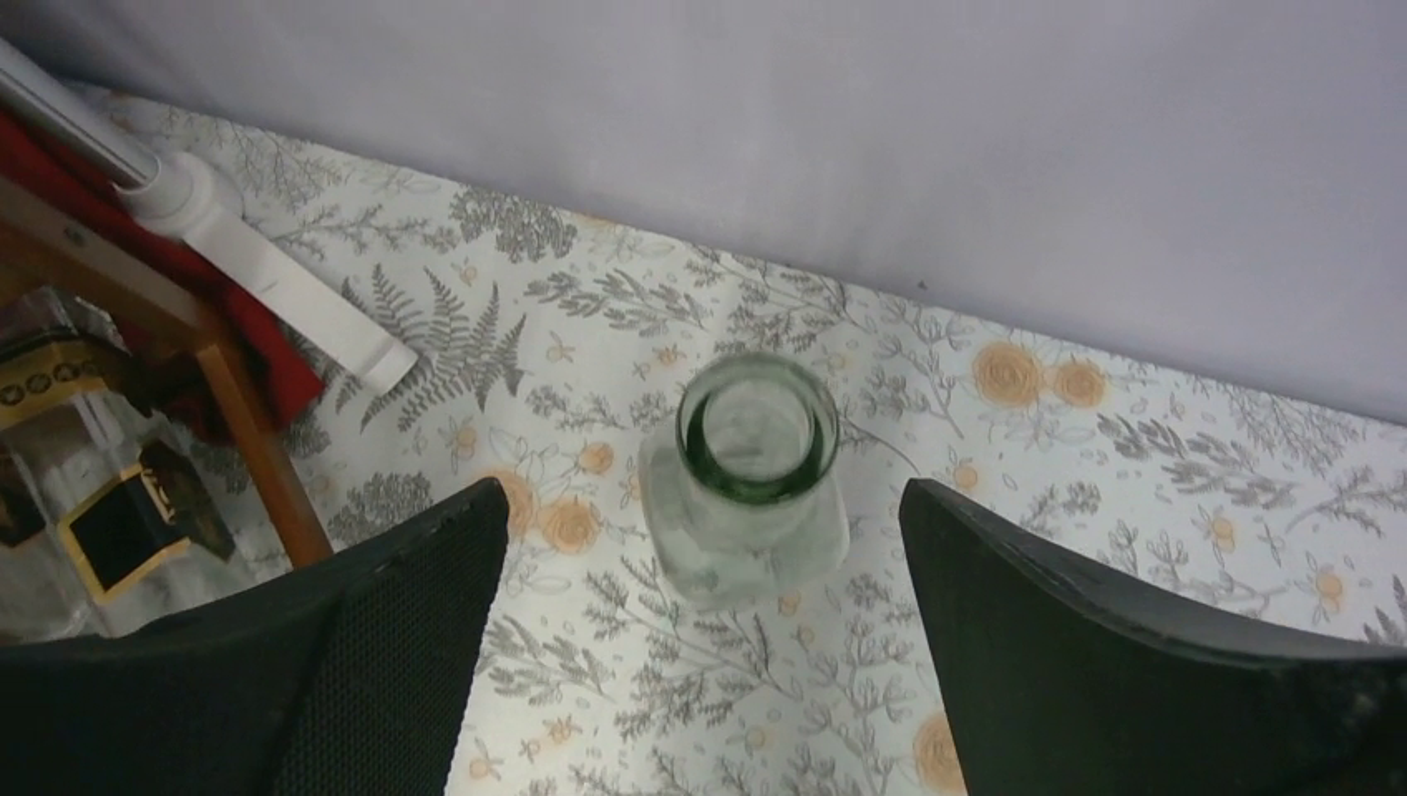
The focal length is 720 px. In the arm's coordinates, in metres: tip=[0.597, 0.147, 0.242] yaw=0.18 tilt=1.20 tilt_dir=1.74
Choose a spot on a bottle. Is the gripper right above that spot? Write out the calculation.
Bottle: pixel (740, 490)
Going straight down, the gripper lands at: (706, 494)
Error right in the picture ~ 0.006 m
Error up in the picture ~ -0.004 m
Picture right, in the arm's axes = (cos(yaw), sin(yaw)) = (cos(0.18), sin(0.18)) = (0.984, 0.179)
Picture up, in the arm's axes = (-sin(yaw), cos(yaw)) = (-0.179, 0.984)
Move = error right * picture right + error up * picture up = 0.006 * (0.984, 0.179) + (-0.004) * (-0.179, 0.984) = (0.007, -0.003) m
Goal = tip + move = (0.597, 0.147) + (0.007, -0.003) = (0.604, 0.144) m
Distance to move = sqrt(0.007**2 + (-0.003)**2) = 0.008 m
Lined up (within 0.02 m)? 0.008 < 0.02, so yes
